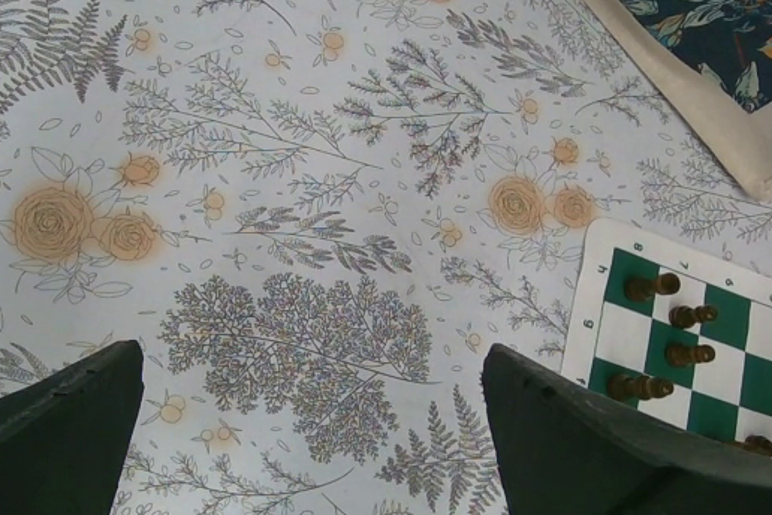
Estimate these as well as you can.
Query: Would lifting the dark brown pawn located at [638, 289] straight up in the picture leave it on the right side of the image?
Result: Yes.
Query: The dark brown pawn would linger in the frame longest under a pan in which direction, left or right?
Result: Right.
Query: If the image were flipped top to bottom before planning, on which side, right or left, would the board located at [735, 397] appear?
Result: Right.
